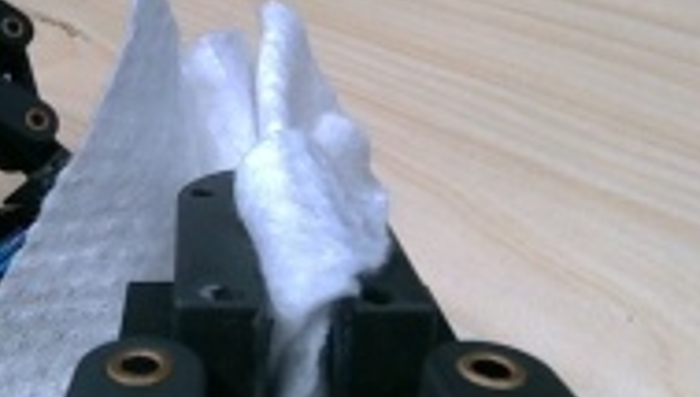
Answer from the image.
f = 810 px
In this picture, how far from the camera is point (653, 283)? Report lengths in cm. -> 21.1 centimetres
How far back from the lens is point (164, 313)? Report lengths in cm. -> 8.5 centimetres
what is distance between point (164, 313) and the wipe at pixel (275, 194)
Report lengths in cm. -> 1.9 centimetres
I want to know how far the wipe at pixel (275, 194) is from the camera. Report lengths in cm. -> 9.3 centimetres
